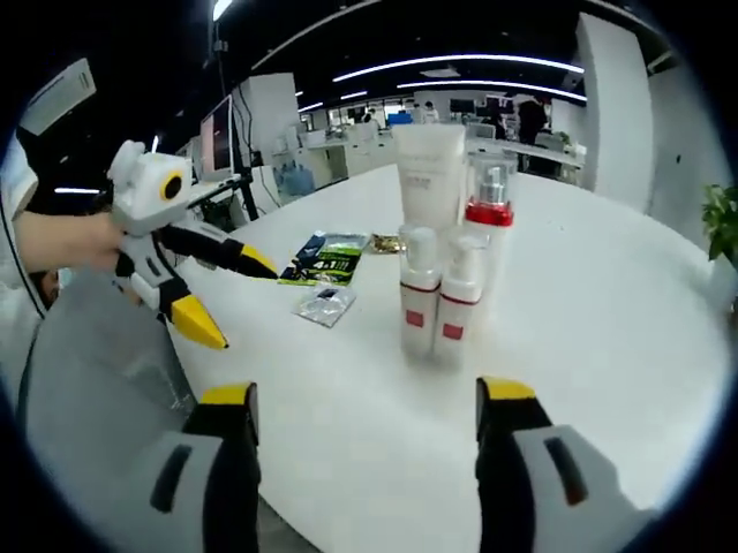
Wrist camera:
> Which object lies further away from the lens, the spot at <457, 308> or the spot at <426, 97>?
Looking at the spot at <457, 308> and the spot at <426, 97>, the one further back is the spot at <426, 97>.
> How far apart are the spot at <286, 127> and the spot at <457, 308> in real space, point to point (cm)?
The Euclidean distance from the spot at <286, 127> to the spot at <457, 308> measures 469.5 cm.
> Is the spot at <437, 389> less than 30 cm out from the lens? (Y/N)
Y.
> If I'm looking through this camera, how far away is the spot at <367, 82> (cm)?
The distance from the camera to the spot at <367, 82> comes out to 431.5 cm.
